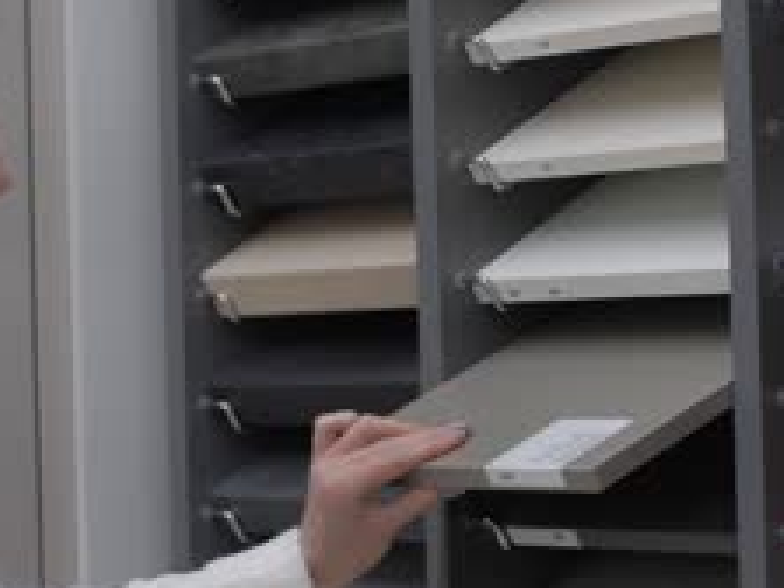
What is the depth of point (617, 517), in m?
1.908
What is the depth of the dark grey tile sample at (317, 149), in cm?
223.2
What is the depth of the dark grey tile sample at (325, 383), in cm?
224.6
